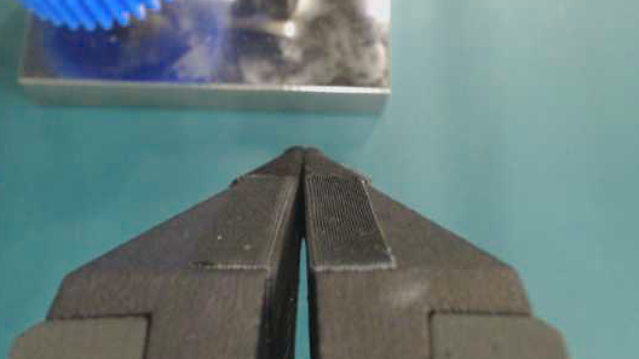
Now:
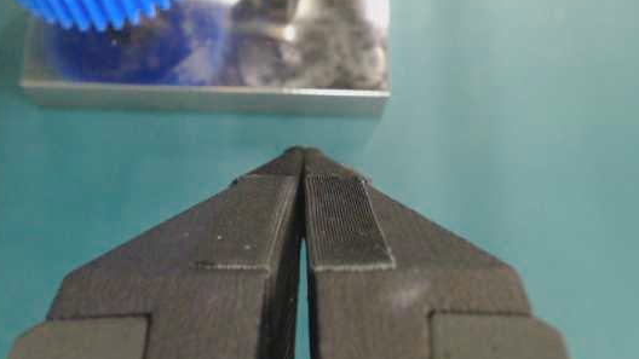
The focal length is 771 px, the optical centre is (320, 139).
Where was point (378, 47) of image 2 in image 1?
[379, 44]
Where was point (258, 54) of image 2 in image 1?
[258, 51]
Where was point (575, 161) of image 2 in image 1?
[576, 158]
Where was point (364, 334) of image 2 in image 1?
moved
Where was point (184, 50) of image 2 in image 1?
[183, 47]
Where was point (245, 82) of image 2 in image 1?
[244, 79]
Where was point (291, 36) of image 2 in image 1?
[291, 33]
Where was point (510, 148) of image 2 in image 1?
[511, 145]
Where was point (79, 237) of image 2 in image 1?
[78, 235]
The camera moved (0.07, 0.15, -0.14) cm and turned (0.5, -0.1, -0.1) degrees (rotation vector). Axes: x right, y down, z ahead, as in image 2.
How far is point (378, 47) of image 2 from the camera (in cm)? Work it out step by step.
In image 1: (379, 44)
Lens distortion: small
Corrected for the turn = (379, 44) rotated by (-0.5, 0.1, 0.1) degrees = (380, 51)
Shift in y = 51 - 47 = 4 px, too small to triangulate
Depth by eye ≈ 28.3 cm
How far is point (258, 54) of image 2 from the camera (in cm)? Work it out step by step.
In image 1: (258, 51)
Lens distortion: small
Corrected for the turn = (258, 51) rotated by (-0.5, 0.1, 0.1) degrees = (260, 58)
Shift in y = 58 - 54 = 4 px, too small to triangulate
Depth by eye ≈ 27.9 cm
